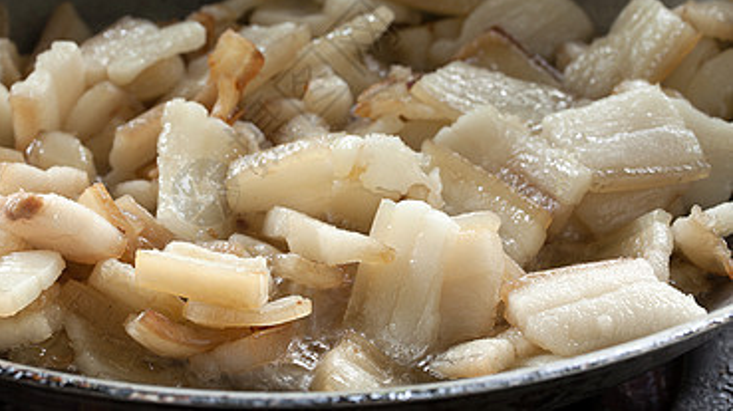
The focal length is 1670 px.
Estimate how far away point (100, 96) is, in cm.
39.3
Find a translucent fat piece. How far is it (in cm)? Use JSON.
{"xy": [610, 318], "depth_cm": 31.4}
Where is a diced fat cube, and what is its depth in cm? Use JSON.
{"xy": [330, 177], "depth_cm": 35.0}
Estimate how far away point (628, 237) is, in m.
0.355
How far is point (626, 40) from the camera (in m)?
0.409
